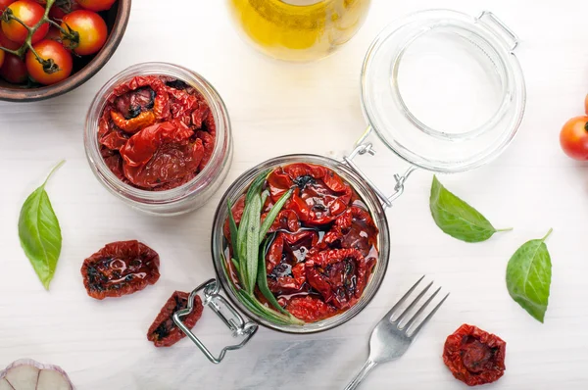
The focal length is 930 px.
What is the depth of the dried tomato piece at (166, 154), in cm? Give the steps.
Edges: (122, 169), (203, 144)
Actual size ~ 4.8 cm
Apparent size = sqrt((203 - 122)**2 + (169 - 144)**2) = 85 px
Depth = focal length * actual size / apparent size = 930 * 4.8 / 85 = 52.5 cm
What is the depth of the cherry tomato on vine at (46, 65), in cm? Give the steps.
Edges: (25, 62), (72, 62)
Actual size ~ 2.8 cm
Apparent size = 72 - 25 = 47 px
Depth = focal length * actual size / apparent size = 930 * 2.8 / 47 = 55.4 cm
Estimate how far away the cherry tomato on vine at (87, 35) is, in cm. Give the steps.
Edges: (61, 34), (107, 34)
Actual size ~ 2.7 cm
Apparent size = 107 - 61 = 46 px
Depth = focal length * actual size / apparent size = 930 * 2.7 / 46 = 54.6 cm
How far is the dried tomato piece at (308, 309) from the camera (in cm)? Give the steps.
Edges: (286, 306), (336, 313)
Actual size ~ 2.8 cm
Apparent size = sqrt((336 - 286)**2 + (313 - 306)**2) = 50 px
Depth = focal length * actual size / apparent size = 930 * 2.8 / 50 = 52.1 cm
